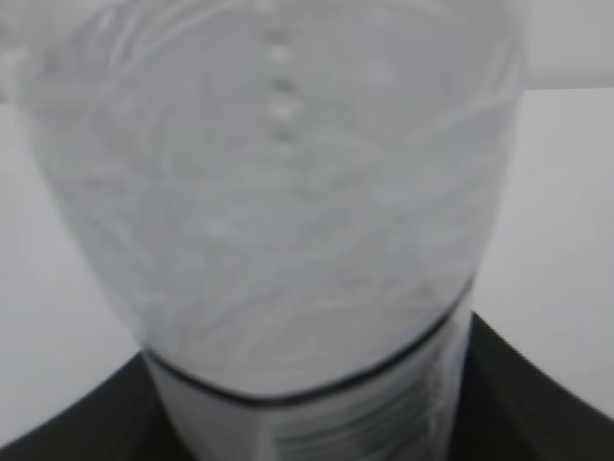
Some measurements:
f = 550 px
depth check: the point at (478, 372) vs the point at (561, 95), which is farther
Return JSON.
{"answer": "point at (561, 95)"}
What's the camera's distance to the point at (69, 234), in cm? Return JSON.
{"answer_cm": 28.0}
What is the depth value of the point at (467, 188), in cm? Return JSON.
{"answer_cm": 26.8}
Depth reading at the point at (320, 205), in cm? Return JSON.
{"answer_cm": 26.1}
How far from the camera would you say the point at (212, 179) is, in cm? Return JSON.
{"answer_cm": 27.8}
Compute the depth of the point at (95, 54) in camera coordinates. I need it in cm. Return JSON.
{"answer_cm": 35.7}
